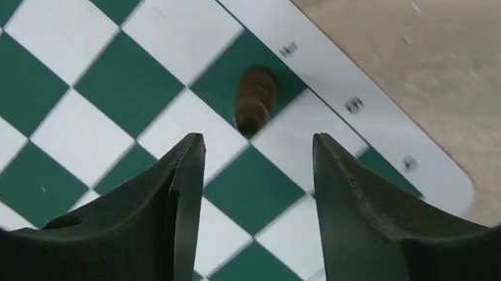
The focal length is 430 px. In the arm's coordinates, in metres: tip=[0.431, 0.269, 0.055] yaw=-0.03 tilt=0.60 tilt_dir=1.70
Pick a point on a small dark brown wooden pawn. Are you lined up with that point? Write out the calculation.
Small dark brown wooden pawn: pixel (259, 86)
Going straight down, the gripper lands at: (268, 108)
Error right in the image ≈ -0.002 m
Error up in the image ≈ 0.015 m
Image right, in the arm's axes = (cos(yaw), sin(yaw)) = (cos(-0.03), sin(-0.03)) = (1.000, -0.030)
Image up, in the arm's axes = (-sin(yaw), cos(yaw)) = (0.030, 1.000)
Move = error right × image right + error up × image up = -0.002 × (1.000, -0.030) + 0.015 × (0.030, 1.000) = (-0.002, 0.015) m
New position = tip + move = (0.431, 0.269) + (-0.002, 0.015) = (0.429, 0.284) m
Distance to move = √((-0.002)² + 0.015²) = 0.015 m
Lined up (within 0.02 m)? 0.015 < 0.02, so yes
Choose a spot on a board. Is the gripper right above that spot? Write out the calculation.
Board: pixel (60, 17)
Going straight down, the gripper lands at: (268, 108)
Error right in the image ≈ -0.087 m
Error up in the image ≈ 0.038 m
Image right, in the arm's axes = (cos(yaw), sin(yaw)) = (cos(-0.03), sin(-0.03)) = (1.000, -0.030)
Image up, in the arm's axes = (-sin(yaw), cos(yaw)) = (0.030, 1.000)
Move = error right × image right + error up × image up = -0.087 × (1.000, -0.030) + 0.038 × (0.030, 1.000) = (-0.086, 0.041) m
New position = tip + move = (0.431, 0.269) + (-0.086, 0.041) = (0.345, 0.310) m
Distance to move = √((-0.086)² + 0.041²) = 0.095 m
Lined up (within 0.02 m)? 0.095 ≥ 0.02, so no
